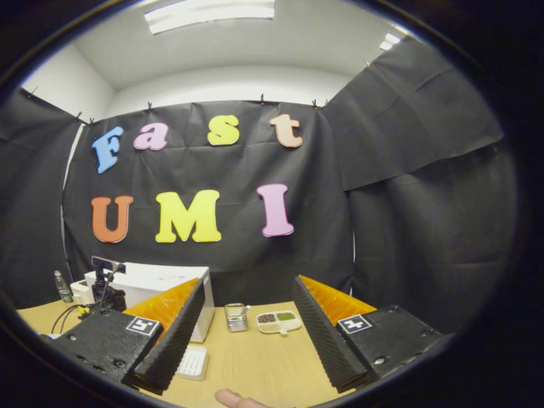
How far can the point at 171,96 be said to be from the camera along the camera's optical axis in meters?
1.318

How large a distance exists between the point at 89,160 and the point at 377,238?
5.736ft

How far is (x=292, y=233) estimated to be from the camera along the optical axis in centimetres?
95.0

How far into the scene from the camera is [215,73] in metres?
1.472

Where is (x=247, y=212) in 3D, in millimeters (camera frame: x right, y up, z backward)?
(-123, -48, -928)

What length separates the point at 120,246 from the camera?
69.9 centimetres

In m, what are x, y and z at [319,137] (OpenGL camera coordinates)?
(0.335, 0.501, -1.134)

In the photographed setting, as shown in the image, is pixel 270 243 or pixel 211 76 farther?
pixel 211 76

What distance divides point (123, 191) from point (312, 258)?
3.764ft

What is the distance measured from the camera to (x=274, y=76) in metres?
1.628

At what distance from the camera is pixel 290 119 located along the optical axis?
1.125 m

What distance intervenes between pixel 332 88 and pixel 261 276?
2460 mm

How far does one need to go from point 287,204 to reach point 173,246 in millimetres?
648

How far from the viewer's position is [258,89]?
4.908 ft

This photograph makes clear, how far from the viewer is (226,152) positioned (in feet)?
3.222

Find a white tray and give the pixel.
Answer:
(192, 361)

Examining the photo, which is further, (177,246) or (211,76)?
(211,76)

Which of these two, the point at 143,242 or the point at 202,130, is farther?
the point at 202,130
